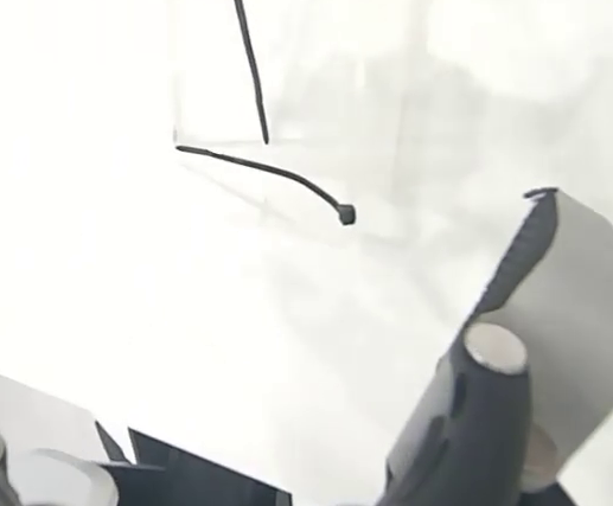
> Which of these two is further from the camera: the surface at 237,248, the surface at 120,319?
The surface at 120,319.
> How much depth separates the surface at 438,474 from the surface at 384,62?
3.9 inches.
> Please determine how far apart the surface at 384,62 and the surface at 120,319 are.
7.5 inches.
> What depth does the camera see the surface at 53,117 at?
9.2 inches.
> Checking: how far is the surface at 34,356 from my camera right now?
13.1 inches.
> How far from the surface at 34,356 is the surface at 237,248?
7.6 inches.
